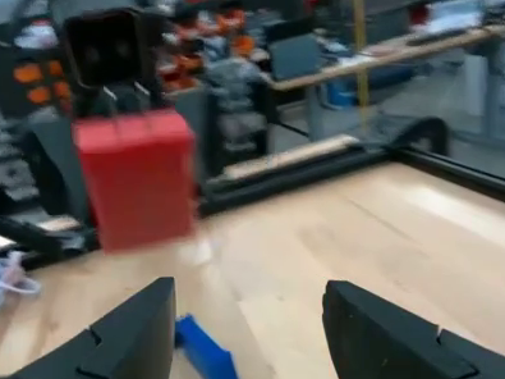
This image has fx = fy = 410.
- If this were one lens of a stereo pair, which would show the smaller disparity between left and right images: the red block seen at (136, 147) or the dark blue block seen at (210, 359)?
- the dark blue block
- If a horizontal line swept up the image from its bottom edge, which would it touch first, the red block seen at (136, 147) or the dark blue block seen at (210, 359)?
- the dark blue block
- If the two objects were actually the same size, which would look smaller in the image, the dark blue block seen at (210, 359) or the red block seen at (136, 147)?
- the dark blue block
- If the photo is revealed on screen with a downward wipe, which of the red block seen at (136, 147) or the dark blue block seen at (210, 359) shows up first?
- the red block
